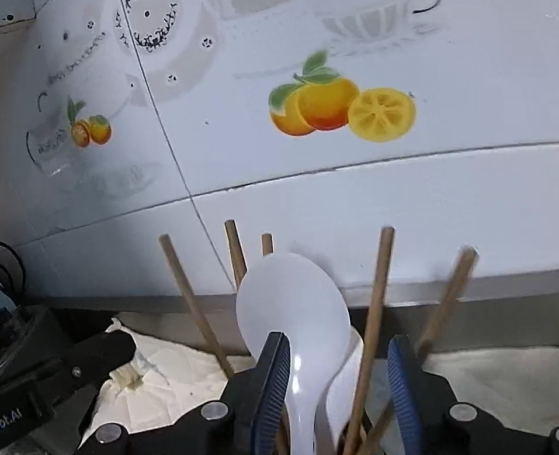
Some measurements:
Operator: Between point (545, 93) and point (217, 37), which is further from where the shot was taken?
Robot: point (217, 37)
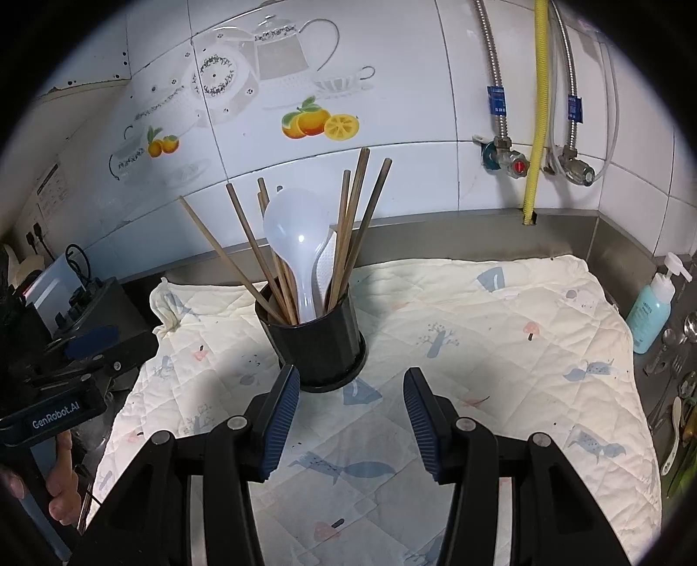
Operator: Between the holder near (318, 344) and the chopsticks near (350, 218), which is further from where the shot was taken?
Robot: the holder
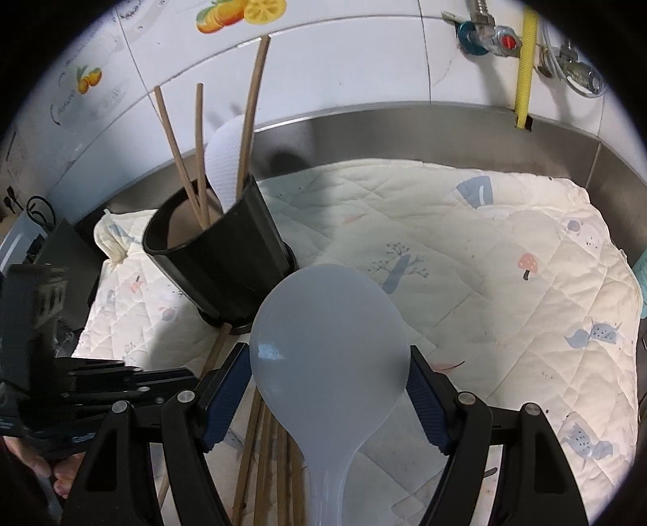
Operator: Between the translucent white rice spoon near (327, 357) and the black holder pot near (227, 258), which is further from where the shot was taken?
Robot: the black holder pot
